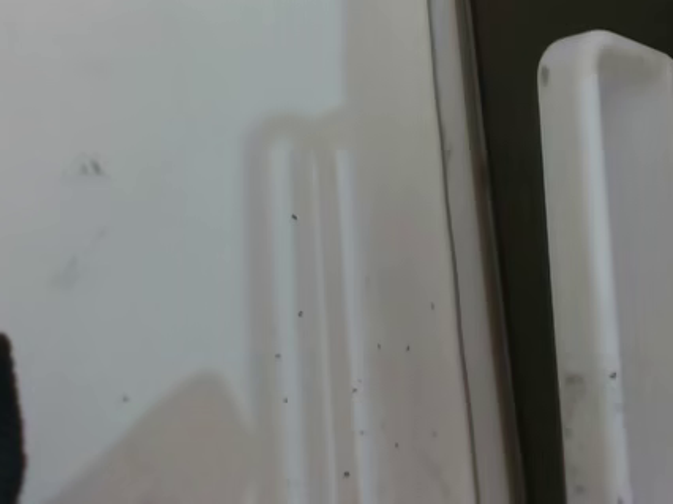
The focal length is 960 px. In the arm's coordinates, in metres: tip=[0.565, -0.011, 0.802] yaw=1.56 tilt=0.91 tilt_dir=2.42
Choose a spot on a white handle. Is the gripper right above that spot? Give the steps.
White handle: pixel (632, 370)
Where the gripper would land: (137, 370)
Error right in the image ≈ 0.057 m
Error up in the image ≈ -0.001 m
Image right, in the arm's axes = (cos(yaw), sin(yaw)) = (cos(1.56), sin(1.56)) = (0.011, 1.000)
Image up, in the arm's axes = (-sin(yaw), cos(yaw)) = (-1.000, 0.011)
Move = error right * image right + error up * image up = 0.057 * (0.011, 1.000) + (-0.001) * (-1.000, 0.011) = (0.002, 0.057) m
Goal = tip + move = (0.565, -0.011) + (0.002, 0.057) = (0.567, 0.046) m
Length of the move = sqrt(0.002^2 + 0.057^2) = 0.057 m
Lined up (within 0.02 m)? 0.057 >= 0.02, so no
